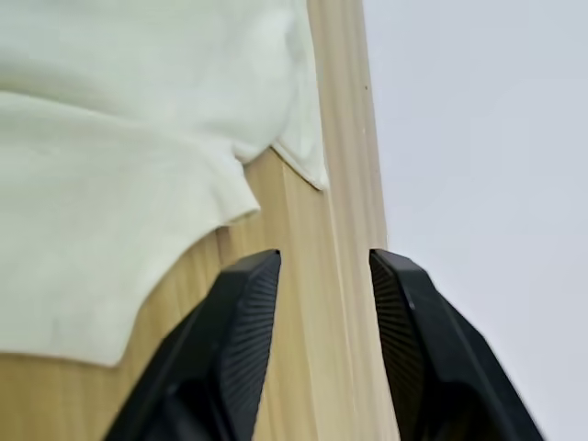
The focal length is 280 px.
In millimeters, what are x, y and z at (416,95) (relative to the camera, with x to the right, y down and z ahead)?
(241, -287, 570)

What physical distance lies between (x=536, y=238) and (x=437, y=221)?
16.6cm

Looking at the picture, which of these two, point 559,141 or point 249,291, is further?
point 559,141

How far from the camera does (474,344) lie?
0.06 m

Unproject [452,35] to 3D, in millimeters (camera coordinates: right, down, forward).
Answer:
(294, -383, 530)

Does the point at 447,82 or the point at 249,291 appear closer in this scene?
the point at 249,291

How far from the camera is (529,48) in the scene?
1.608ft

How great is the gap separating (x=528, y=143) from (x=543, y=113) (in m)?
0.06

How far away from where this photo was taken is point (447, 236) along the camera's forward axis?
0.57m

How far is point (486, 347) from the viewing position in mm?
60

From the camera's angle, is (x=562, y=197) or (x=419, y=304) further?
(x=562, y=197)

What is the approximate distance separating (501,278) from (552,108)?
1.045ft

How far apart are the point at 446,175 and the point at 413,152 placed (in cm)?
8.1

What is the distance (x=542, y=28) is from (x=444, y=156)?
0.26 metres

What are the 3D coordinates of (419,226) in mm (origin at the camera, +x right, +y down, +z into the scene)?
(256, -20, 590)

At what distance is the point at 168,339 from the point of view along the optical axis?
0.06 m

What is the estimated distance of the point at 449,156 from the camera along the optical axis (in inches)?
21.93

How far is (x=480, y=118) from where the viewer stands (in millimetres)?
531

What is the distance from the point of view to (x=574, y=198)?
0.48 meters

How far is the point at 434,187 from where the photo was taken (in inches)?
22.57

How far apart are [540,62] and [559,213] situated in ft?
0.89
